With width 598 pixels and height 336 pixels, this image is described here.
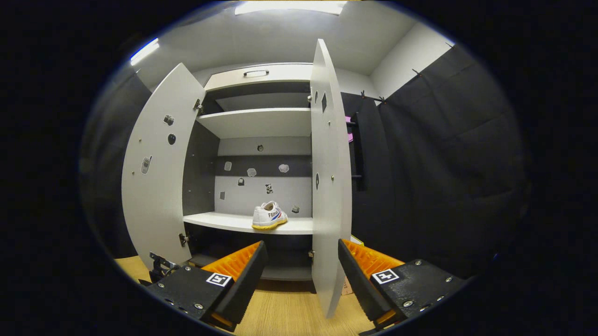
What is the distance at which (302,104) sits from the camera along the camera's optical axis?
0.700 meters

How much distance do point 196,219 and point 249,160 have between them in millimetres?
428

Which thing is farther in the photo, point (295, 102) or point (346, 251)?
point (295, 102)

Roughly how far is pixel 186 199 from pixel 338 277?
59.0 cm

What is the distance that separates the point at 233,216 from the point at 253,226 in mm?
270

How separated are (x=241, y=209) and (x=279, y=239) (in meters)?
0.255

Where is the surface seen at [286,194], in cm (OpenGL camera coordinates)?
(-6.5, -12.6, -72.1)

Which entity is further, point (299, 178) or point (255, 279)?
point (299, 178)

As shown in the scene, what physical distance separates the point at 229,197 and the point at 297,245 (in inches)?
17.39

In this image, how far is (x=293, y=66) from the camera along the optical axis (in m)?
0.522

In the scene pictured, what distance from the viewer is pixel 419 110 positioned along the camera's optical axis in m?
0.635

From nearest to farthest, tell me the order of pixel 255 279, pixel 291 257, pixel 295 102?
pixel 255 279, pixel 291 257, pixel 295 102

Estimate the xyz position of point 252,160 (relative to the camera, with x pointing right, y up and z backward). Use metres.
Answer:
(-0.247, 0.064, -0.748)

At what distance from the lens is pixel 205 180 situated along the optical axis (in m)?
0.617

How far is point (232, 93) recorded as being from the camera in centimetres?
54.7

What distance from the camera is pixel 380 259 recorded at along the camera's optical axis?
0.293ft

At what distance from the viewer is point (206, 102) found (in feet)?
1.705

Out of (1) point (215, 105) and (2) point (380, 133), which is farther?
(2) point (380, 133)

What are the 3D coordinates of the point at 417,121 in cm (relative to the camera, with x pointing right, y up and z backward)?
(73.4, 35.9, -67.2)

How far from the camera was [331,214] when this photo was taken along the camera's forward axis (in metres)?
0.206

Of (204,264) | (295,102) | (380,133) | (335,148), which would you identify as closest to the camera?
(335,148)

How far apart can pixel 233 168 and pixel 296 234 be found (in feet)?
1.726

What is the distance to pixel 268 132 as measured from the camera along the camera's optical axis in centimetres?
71.5
